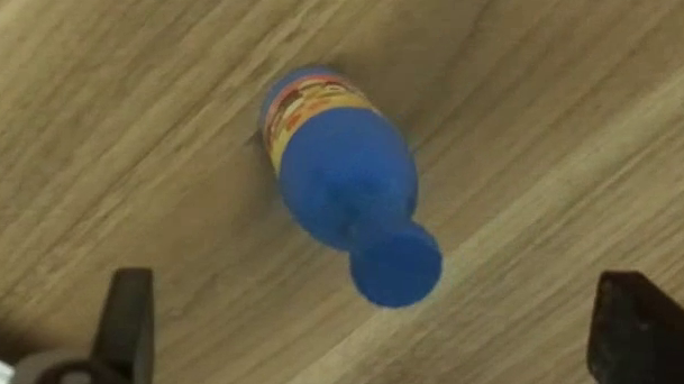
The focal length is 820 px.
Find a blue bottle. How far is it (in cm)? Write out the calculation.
Pixel: (338, 154)
Edges: (294, 214), (412, 160)
Size in pixels = sqrt((412 - 294)^2 + (214 - 160)^2) = 130 px
Actual size ≈ 3.0 cm
Distance = focal length * actual size / size in pixels = 820 * 3.0 / 130 = 18.9 cm
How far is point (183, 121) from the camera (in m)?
0.26
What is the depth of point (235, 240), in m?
0.27
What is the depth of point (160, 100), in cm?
25.4
